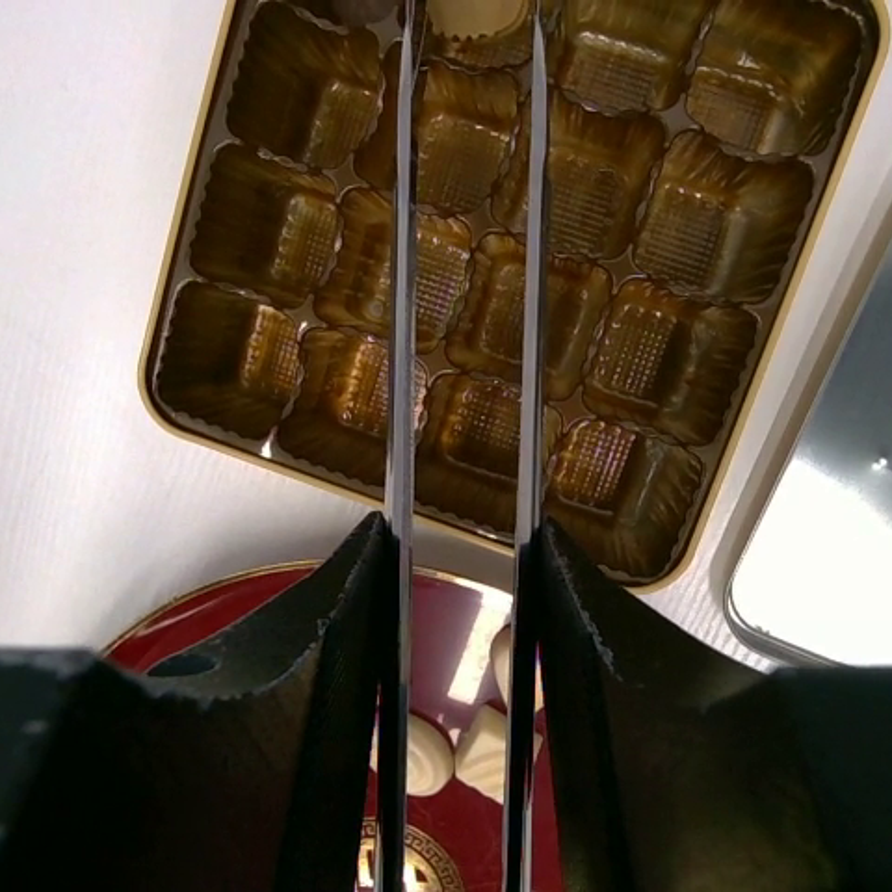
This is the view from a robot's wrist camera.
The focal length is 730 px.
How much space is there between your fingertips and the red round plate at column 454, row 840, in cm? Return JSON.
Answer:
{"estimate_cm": 20}
